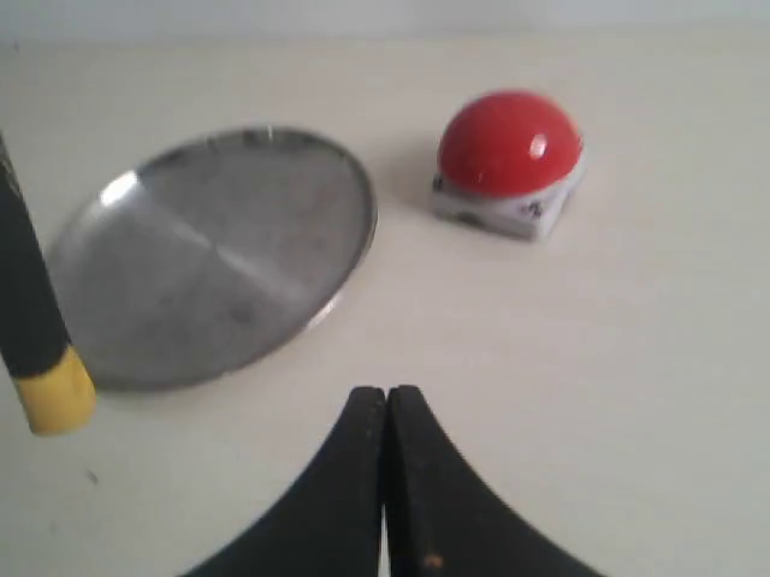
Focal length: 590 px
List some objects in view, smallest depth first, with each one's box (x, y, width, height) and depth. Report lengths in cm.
- black and yellow object: [0, 135, 95, 300]; 20.2 cm
- red dome button: [438, 91, 144, 107]; 35.9 cm
- round metal tray: [48, 126, 329, 265]; 44.7 cm

